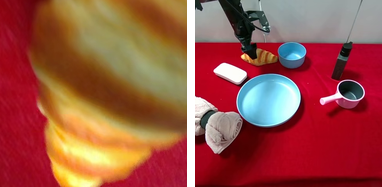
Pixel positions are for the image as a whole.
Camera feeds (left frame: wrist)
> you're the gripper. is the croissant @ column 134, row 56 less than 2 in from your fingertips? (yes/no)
Yes
